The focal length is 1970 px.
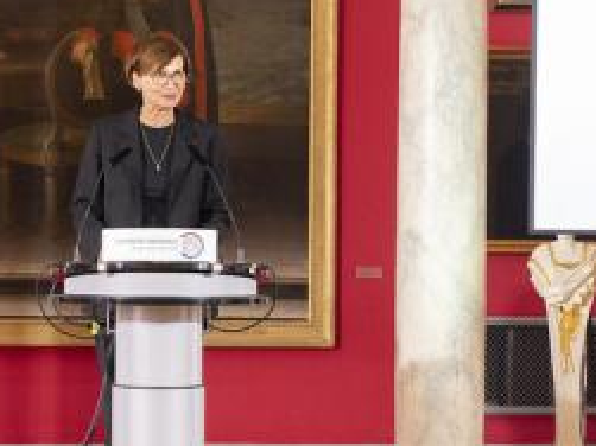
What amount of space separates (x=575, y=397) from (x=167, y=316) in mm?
3050

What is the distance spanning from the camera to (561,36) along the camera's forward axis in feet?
20.7

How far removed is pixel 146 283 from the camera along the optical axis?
17.8ft

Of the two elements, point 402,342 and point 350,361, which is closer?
point 402,342

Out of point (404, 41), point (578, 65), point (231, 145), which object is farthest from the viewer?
point (231, 145)

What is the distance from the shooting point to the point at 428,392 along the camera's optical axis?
25.3ft

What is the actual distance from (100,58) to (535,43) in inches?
161

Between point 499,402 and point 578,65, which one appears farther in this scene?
point 499,402

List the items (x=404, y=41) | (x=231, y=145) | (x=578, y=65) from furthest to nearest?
(x=231, y=145), (x=404, y=41), (x=578, y=65)

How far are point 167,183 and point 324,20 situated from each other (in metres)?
3.38

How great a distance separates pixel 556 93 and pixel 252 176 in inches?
155

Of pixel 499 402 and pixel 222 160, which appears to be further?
pixel 499 402

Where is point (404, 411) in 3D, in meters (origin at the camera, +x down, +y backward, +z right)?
(0.74, -7.79, 0.42)

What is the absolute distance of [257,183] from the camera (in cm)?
1009

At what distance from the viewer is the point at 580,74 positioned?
6.28 meters

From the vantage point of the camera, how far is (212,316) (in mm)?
5994

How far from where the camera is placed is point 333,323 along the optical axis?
10.1 m

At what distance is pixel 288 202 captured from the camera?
1009cm

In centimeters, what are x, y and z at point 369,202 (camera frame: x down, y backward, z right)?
(-10, -1016, 37)

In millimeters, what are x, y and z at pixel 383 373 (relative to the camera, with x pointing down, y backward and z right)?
(776, -10164, 440)

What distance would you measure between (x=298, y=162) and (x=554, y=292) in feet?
7.51

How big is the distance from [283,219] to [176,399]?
4.55m

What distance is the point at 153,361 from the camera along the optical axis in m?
5.55
